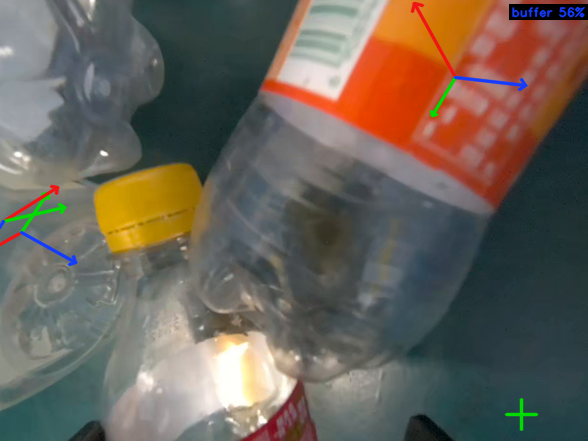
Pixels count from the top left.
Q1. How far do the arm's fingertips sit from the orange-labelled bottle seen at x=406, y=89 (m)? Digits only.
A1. 0.091

